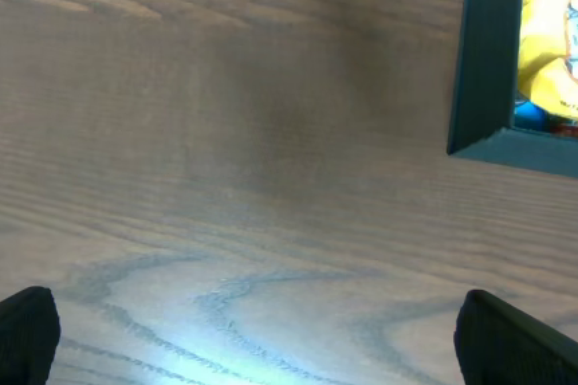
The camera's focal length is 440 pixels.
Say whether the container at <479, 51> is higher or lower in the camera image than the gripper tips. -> Higher.
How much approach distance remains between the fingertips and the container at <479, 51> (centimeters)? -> Approximately 23.0 cm.
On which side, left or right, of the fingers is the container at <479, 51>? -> Right.
